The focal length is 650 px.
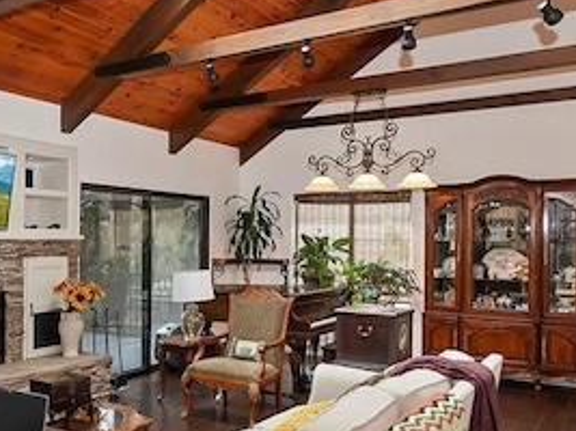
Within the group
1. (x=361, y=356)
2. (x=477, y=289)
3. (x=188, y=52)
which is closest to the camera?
(x=188, y=52)

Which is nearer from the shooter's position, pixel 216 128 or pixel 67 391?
pixel 67 391

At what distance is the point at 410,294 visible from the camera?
7852mm

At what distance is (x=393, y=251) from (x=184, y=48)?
4.11 meters

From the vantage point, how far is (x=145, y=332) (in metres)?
7.11

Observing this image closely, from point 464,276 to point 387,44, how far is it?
2.76 meters

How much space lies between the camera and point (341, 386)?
3.72m

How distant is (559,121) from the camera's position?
7608mm

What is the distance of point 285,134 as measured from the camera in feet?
28.7

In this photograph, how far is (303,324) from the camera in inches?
255

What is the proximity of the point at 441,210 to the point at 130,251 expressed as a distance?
134 inches

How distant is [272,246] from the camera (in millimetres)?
8684

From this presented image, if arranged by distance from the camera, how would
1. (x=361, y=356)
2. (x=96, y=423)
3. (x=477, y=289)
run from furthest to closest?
(x=477, y=289) > (x=361, y=356) > (x=96, y=423)

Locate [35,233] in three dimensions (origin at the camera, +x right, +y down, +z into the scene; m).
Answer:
(-2.21, 0.16, 5.39)

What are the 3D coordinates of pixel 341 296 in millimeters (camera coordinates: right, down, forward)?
(534, 884, 7380)

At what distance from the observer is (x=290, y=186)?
868cm

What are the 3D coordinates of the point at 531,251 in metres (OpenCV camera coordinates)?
(2.34, 0.36, 7.18)

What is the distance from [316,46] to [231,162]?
6.92ft

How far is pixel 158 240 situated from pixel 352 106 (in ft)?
9.57

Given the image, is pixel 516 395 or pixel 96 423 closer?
pixel 96 423

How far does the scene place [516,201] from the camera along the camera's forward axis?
23.9ft

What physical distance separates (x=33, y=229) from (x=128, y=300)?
1.78 m
